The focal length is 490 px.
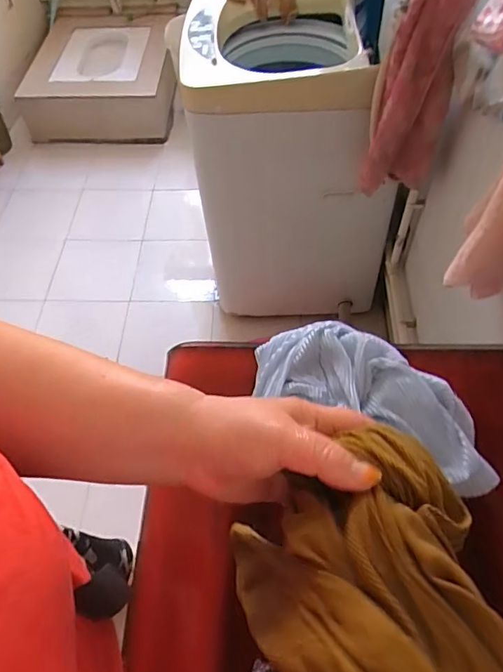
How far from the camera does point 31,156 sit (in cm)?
225.3

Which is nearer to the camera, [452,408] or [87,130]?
[452,408]

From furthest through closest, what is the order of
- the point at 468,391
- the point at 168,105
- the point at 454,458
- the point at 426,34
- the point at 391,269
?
the point at 168,105 → the point at 391,269 → the point at 426,34 → the point at 468,391 → the point at 454,458

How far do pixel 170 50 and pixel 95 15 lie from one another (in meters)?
0.524

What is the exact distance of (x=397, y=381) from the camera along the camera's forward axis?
1.899 ft

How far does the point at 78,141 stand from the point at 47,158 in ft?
0.609

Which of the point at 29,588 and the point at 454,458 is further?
the point at 454,458

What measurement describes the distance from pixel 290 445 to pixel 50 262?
1.947 m

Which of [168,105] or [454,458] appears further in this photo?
[168,105]

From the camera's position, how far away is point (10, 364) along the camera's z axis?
0.313 m

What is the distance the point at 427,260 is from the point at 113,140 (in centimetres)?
157.4

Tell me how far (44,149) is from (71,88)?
0.312m

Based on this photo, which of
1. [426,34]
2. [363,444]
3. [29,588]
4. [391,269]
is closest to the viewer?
[29,588]

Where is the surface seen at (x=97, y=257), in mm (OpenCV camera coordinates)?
(-616, -316, 1970)

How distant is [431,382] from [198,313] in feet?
4.075

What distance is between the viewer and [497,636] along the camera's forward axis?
0.232m

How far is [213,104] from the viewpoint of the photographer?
3.238ft

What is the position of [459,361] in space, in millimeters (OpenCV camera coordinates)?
(269, 32, 636)

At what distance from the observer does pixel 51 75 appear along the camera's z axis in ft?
7.107

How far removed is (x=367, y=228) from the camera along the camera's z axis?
1.339 metres

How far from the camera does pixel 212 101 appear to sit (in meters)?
0.985

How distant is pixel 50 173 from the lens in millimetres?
2205

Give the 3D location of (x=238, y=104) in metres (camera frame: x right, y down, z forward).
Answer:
(-0.026, -0.469, 0.982)
